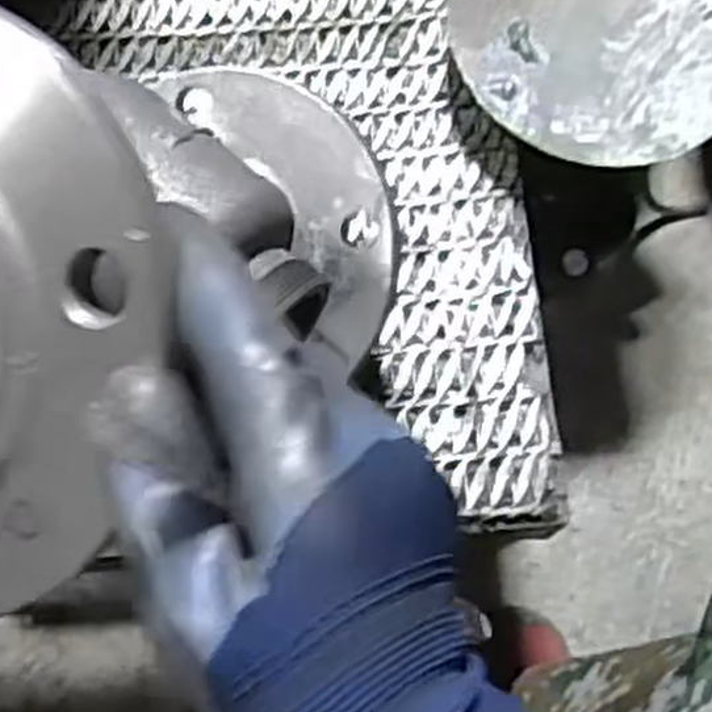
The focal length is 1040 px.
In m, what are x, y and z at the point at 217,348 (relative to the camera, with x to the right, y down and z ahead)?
(-0.033, -0.001, 0.246)

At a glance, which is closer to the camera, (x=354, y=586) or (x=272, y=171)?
(x=354, y=586)

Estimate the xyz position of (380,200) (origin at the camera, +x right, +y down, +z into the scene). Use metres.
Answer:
(0.009, -0.070, 0.494)

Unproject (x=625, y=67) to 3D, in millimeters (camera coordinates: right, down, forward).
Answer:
(142, -152, 602)

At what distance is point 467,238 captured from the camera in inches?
23.83

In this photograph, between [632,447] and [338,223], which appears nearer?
[338,223]

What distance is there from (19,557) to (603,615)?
1.891ft

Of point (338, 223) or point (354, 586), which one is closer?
point (354, 586)

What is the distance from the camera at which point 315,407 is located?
9.62 inches

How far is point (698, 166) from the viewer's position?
87.6cm

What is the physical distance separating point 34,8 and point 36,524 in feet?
1.468

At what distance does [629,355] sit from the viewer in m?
0.824

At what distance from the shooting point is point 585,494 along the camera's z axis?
0.776m

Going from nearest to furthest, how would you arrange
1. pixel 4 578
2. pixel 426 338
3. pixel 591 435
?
1. pixel 4 578
2. pixel 426 338
3. pixel 591 435

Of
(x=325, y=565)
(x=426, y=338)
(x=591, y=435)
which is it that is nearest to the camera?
(x=325, y=565)

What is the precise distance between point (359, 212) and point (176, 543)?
0.941 feet

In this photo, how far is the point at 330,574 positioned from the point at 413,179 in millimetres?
418

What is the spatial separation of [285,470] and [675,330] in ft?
2.139

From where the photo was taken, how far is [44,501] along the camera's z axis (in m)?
0.266

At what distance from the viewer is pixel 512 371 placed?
1.901 ft

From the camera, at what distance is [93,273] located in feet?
0.829

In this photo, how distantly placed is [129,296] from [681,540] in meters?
0.635

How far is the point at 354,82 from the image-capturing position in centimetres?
63.2
